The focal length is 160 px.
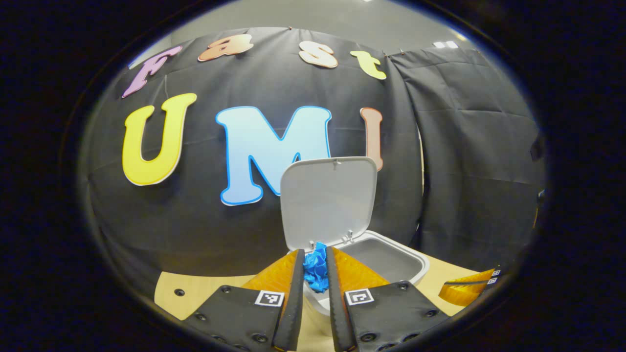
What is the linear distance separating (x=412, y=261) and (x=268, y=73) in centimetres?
79.9

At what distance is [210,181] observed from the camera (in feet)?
1.248

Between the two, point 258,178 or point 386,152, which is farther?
point 386,152

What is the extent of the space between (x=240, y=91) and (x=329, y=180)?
1.595 ft

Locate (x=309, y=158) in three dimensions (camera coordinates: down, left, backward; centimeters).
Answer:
(-7.1, 1.3, -49.5)

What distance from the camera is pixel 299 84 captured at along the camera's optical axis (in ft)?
1.682

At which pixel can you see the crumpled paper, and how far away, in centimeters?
[316, 268], 10.2 centimeters

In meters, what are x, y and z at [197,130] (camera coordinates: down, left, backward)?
(-0.167, 0.362, -0.361)

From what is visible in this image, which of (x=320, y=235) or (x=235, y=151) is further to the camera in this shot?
(x=235, y=151)

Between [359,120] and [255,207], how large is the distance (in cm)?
54.2

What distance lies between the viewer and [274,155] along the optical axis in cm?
45.3

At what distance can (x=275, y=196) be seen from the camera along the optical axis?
460mm

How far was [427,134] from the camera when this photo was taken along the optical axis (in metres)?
0.598

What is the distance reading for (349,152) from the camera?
0.566 m

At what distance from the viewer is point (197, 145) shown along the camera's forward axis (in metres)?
0.361

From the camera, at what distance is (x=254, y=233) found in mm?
442

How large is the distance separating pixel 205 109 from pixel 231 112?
0.106m
